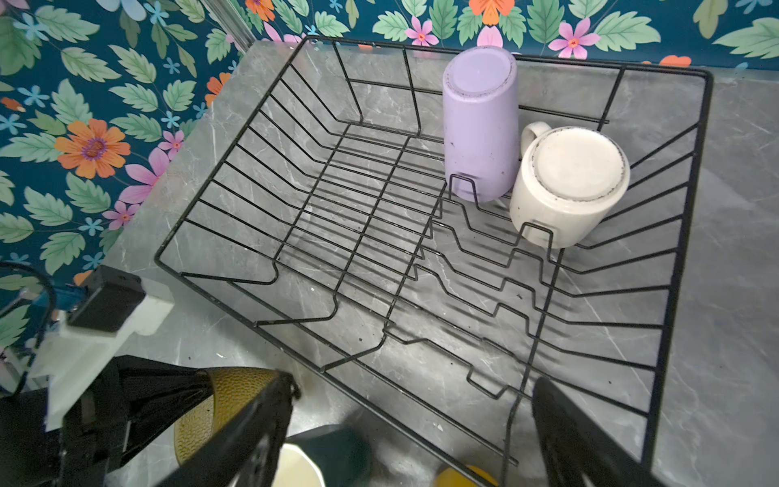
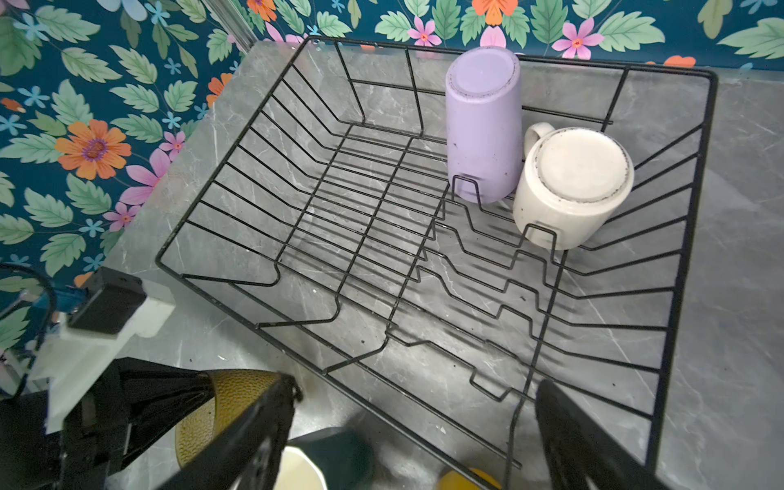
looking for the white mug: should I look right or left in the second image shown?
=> Right
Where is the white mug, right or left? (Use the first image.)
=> Right
